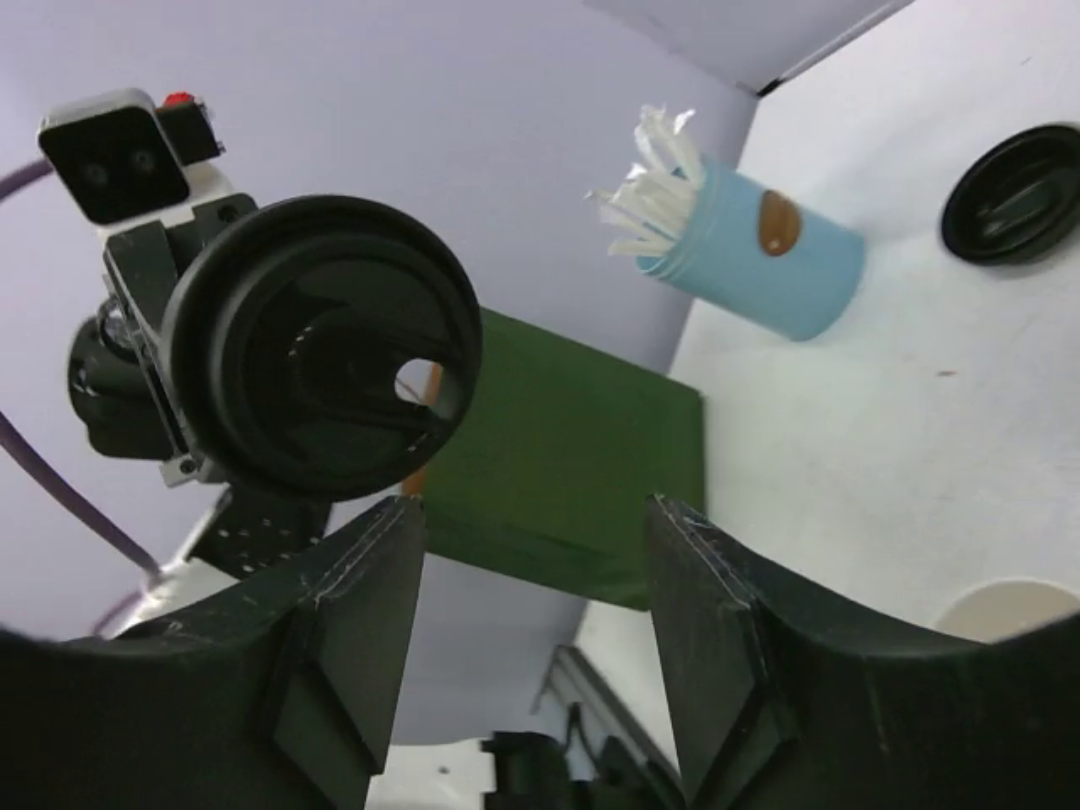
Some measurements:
Which side edge, left or right, would the black lid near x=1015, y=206 leave the frame through if it took the shortest horizontal path out?
right
If the black lid is pushed straight away from the blue cup, which way does the black lid slide in the image, right or left?
right
If you covered the right half of this photo with your hand, would most of the blue cup still be visible?
no
